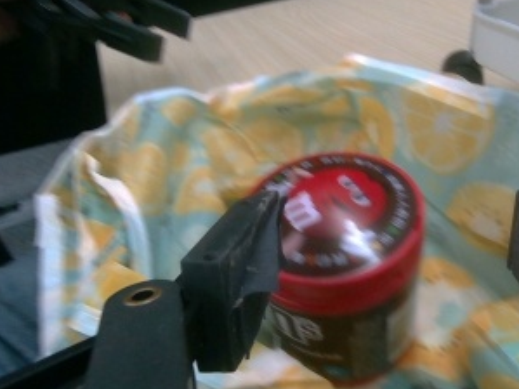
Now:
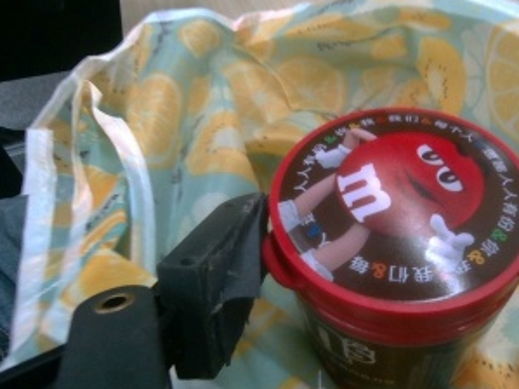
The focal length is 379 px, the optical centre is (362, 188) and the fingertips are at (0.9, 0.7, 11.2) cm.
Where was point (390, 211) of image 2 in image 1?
[319, 222]
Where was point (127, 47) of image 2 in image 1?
[120, 125]
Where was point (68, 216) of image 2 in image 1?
[76, 260]
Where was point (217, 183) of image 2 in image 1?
[198, 219]
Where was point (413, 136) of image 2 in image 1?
[338, 171]
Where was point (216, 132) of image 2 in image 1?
[195, 183]
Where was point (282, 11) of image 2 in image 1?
[245, 84]
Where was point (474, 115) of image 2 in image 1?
[402, 153]
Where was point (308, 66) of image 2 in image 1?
[270, 126]
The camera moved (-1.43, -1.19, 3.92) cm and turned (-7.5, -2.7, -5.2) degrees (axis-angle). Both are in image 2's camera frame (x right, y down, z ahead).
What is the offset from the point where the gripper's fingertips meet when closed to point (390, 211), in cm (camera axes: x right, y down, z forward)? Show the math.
Same point in image 1: (319, 222)
Lens distortion: small
Corrected for the turn = (319, 222) rotated by (7.5, 2.7, 5.2) degrees = (336, 169)
Parallax in x = 336 − 390 = -54 px
Pixels from centre = 336 − 362 = -26 px
Depth = (focal length × move right − pixels from centre × move ahead) / parallax = (379 × (-1.43) − (-26) × 3.92) / (-54) = (-541.97 − (-101.92)) / (-54) = -440.05 / (-54) = 8.1 cm
Right of the camera = (x − centre x) × depth / focal length = (390 − 362) × 8.1 / 379 = 0.6 cm
Down from the camera = (y − centre y) × depth / focal length = (211 − 188) × 8.1 / 379 = 0.5 cm
Offset = (right, down, depth) − fingertips = (0.6, 0.5, 8.1) − (0.9, 0.7, 11.2) = (-0.3, -0.2, -3.1) cm
Would the fingertips close on that exact spot? maybe
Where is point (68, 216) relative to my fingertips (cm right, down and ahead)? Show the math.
Same point in image 1: (76, 260)
Lens distortion: small
Corrected for the turn = (76, 260) rotated by (7.5, 2.7, 5.2) degrees = (103, 184)
Parallax in x = 103 − 68 = 35 px
Pixels from centre = 103 − 362 = -259 px
Depth = (focal length × move right − pixels from centre × move ahead) / parallax = (379 × (-1.43) − (-259) × 3.92) / 35 = (-541.97 − (-1015.28)) / 35 = 473.31 / 35 = 13.5 cm
Right of the camera = (x − centre x) × depth / focal length = (68 − 362) × 13.5 / 379 = -10.5 cm
Down from the camera = (y − centre y) × depth / focal length = (216 − 188) × 13.5 / 379 = 1.0 cm
Offset = (right, down, depth) − fingertips = (-10.5, 1.0, 13.5) − (0.9, 0.7, 11.2) = (-11.4, 0.3, 2.3) cm
Would the fingertips close on that exact spot? no
